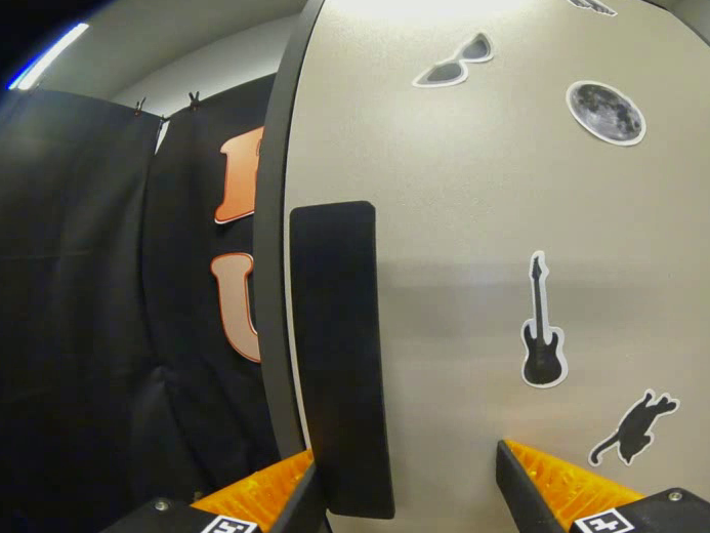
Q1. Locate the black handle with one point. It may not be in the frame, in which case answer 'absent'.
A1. (338, 358)

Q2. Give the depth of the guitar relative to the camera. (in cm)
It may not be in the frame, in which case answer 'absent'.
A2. 11.9

